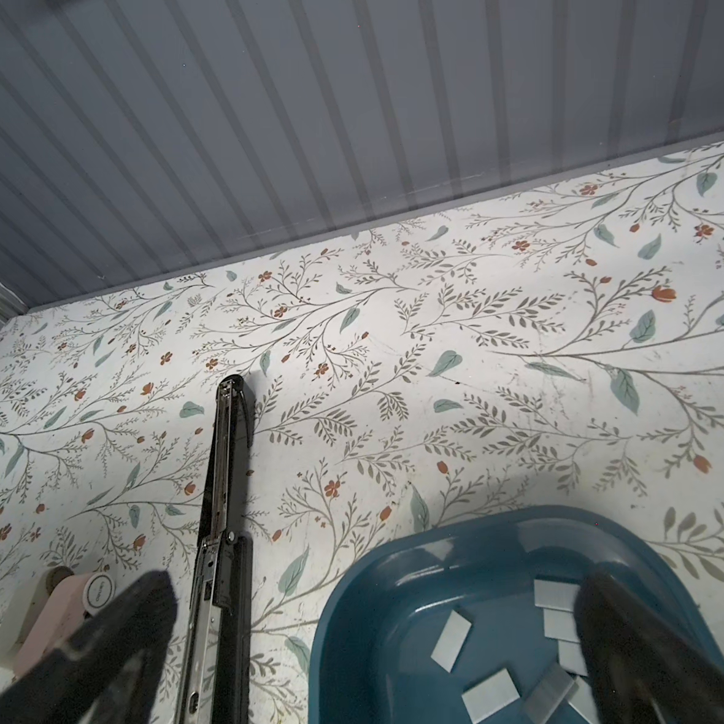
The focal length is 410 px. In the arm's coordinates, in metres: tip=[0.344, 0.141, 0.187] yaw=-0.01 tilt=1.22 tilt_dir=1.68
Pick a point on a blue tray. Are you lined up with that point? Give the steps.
Blue tray: pixel (362, 612)
Spot straight below the gripper: (473, 684)
Error right in the image ≈ -0.049 m
Error up in the image ≈ 0.028 m
Image right, in the arm's axes = (cos(yaw), sin(yaw)) = (cos(-0.01), sin(-0.01)) = (1.000, -0.010)
Image up, in the arm's axes = (-sin(yaw), cos(yaw)) = (0.010, 1.000)
Move = error right × image right + error up × image up = -0.049 × (1.000, -0.010) + 0.028 × (0.010, 1.000) = (-0.049, 0.028) m
New position = tip + move = (0.344, 0.141) + (-0.049, 0.028) = (0.295, 0.169) m
Distance to move = √((-0.049)² + 0.028²) = 0.056 m
Lined up (within 0.02 m)? 0.056 ≥ 0.02, so no
